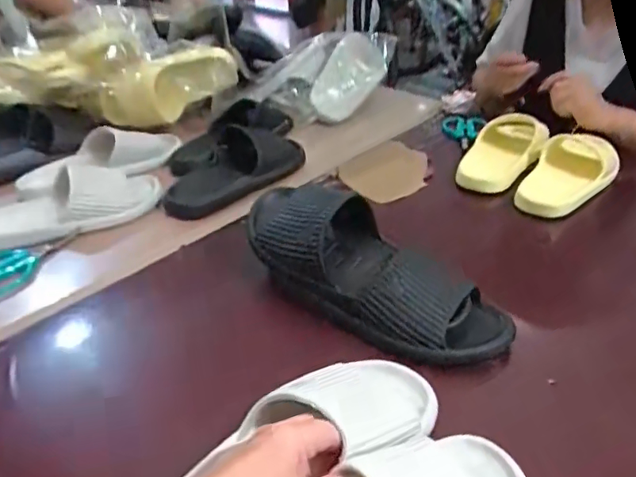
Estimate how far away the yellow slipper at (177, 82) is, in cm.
97.5
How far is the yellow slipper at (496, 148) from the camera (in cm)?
86.4
